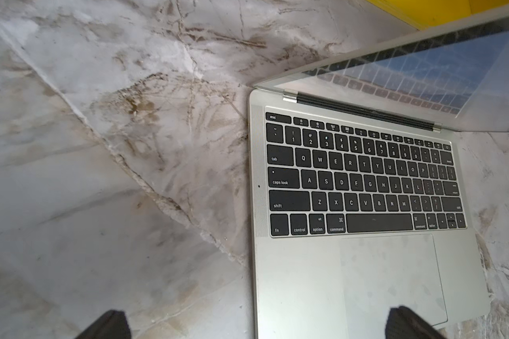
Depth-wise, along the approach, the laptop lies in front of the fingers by 14 cm.
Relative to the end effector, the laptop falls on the right.
